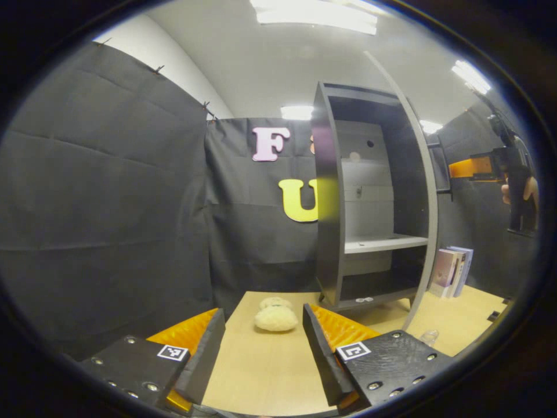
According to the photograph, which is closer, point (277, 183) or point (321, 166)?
point (321, 166)

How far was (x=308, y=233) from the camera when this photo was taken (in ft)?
3.785

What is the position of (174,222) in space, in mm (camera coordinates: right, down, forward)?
(-542, 77, 858)

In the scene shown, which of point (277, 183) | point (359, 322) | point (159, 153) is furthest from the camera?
point (277, 183)

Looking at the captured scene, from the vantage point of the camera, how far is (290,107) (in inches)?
104.53

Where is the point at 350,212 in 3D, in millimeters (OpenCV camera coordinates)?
(327, 18, 794)

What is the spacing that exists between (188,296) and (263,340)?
58.6 centimetres

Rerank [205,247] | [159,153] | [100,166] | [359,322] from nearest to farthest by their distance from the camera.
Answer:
[100,166], [359,322], [159,153], [205,247]

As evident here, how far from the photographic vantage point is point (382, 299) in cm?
50.1

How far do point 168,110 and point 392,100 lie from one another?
1153 millimetres

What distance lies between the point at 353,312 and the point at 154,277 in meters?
0.909

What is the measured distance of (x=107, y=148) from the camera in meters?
0.443

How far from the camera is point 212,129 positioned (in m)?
1.265

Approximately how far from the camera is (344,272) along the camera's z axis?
0.788m

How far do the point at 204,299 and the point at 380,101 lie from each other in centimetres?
147.4

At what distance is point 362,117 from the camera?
2.413ft

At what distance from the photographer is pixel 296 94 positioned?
7.915 feet

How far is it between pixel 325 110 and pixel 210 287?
48.27 inches

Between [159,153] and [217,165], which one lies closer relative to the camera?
[159,153]

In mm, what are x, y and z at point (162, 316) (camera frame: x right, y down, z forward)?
(-545, 600, 623)

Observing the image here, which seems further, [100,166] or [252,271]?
[252,271]

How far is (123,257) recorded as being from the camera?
1.680ft

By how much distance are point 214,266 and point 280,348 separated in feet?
2.470
